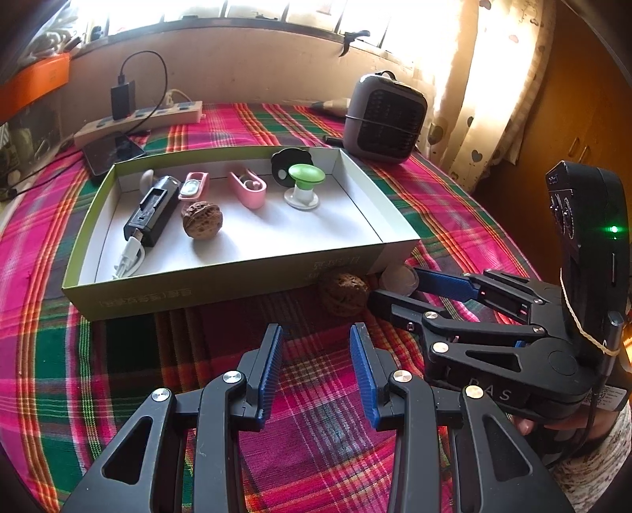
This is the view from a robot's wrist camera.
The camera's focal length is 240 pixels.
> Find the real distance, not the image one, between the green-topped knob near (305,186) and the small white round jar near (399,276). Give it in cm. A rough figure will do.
Approximately 11 cm
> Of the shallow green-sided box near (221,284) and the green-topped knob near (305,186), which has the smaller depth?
The shallow green-sided box
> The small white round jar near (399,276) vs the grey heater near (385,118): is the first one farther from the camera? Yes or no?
No
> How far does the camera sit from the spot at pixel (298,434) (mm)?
Approximately 104 mm
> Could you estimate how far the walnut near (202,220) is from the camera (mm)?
Approximately 153 mm
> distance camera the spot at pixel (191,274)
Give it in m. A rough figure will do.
Approximately 0.11 m
